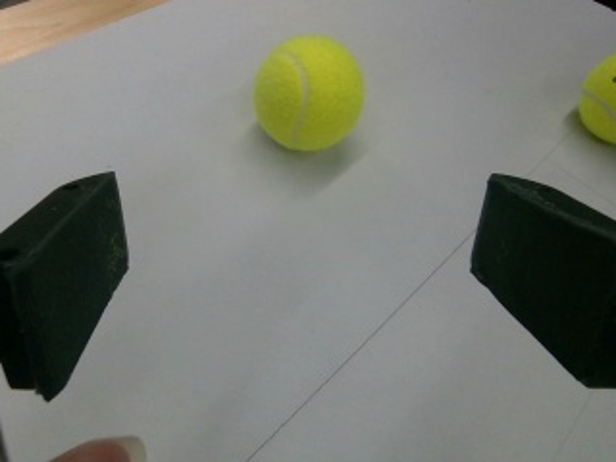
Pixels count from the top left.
(1) Taking 0.5 meters as the threshold, is pixel (422, 170) beyond it from the camera? Yes or no?
Solution: no
(2) Pixel (181, 393) is how far from the camera? Report lengths in m.
Solution: Looks like 0.180 meters.
(3) Depth check: is pixel (137, 264) in front of pixel (27, 376) from the camera's point of view? Yes or no?
Solution: no
(4) Can you measure pixel (58, 83) to pixel (43, 385)? Report lengths in m.
Solution: Best guess: 0.265 meters.
(5) what depth is pixel (58, 83) at
Report lengths in m.
Solution: Depth: 0.266 meters.
(6) Give me the range from the camera to pixel (43, 385). Report lengths in m.
Solution: Roughly 0.068 meters from the viewpoint.
